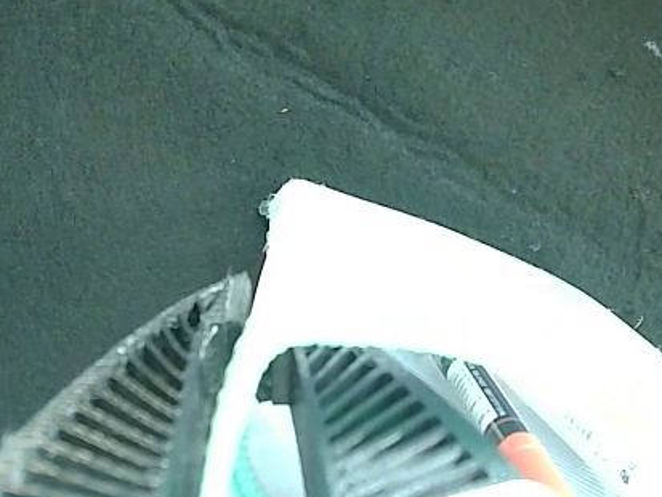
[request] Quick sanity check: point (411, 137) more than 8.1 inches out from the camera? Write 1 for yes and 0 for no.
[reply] 1
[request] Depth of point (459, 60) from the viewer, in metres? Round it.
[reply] Around 0.26 metres
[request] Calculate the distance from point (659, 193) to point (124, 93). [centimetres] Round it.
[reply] Around 19 centimetres
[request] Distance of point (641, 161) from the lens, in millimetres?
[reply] Around 255 millimetres
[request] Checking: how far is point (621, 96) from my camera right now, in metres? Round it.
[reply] Around 0.26 metres
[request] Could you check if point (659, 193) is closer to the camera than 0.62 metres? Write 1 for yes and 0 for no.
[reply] 1
